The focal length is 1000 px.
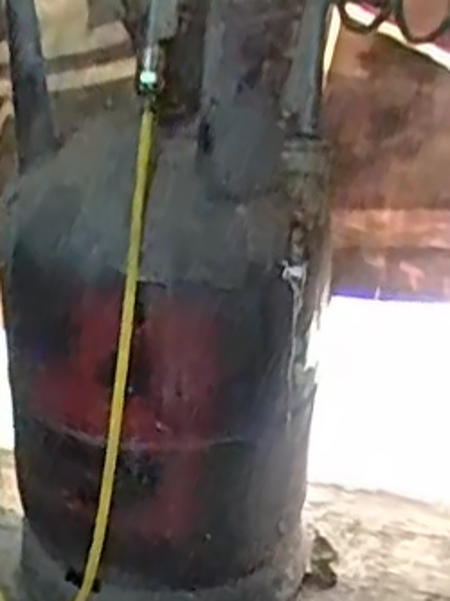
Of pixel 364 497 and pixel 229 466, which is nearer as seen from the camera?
pixel 229 466

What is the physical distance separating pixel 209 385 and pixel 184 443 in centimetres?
6.2

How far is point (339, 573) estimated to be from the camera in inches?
41.63

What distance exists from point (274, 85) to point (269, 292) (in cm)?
15.2

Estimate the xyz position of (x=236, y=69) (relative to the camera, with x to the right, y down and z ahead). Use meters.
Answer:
(0.008, -0.164, 0.740)

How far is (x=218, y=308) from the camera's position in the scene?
784 mm

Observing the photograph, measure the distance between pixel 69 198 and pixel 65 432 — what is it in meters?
0.214

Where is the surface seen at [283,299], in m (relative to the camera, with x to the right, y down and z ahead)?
(0.045, 0.000, 0.786)

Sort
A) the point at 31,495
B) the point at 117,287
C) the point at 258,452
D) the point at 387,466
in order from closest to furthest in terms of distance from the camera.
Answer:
the point at 117,287
the point at 258,452
the point at 31,495
the point at 387,466

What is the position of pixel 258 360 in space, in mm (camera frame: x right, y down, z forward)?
(27, 49, 815)

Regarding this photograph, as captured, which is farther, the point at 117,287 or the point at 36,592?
the point at 36,592

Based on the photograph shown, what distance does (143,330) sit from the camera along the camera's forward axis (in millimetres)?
796

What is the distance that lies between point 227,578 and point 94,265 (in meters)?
0.334

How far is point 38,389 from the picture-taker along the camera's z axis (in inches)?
35.86

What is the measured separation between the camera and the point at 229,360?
0.813 metres

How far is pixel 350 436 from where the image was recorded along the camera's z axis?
3.878 ft

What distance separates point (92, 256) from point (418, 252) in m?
0.411

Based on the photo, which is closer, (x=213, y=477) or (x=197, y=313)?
(x=197, y=313)

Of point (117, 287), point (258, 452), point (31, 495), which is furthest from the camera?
point (31, 495)

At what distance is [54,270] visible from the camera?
0.840m

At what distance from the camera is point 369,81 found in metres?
0.985

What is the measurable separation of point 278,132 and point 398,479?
1.903ft

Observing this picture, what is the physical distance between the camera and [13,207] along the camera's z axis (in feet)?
2.724
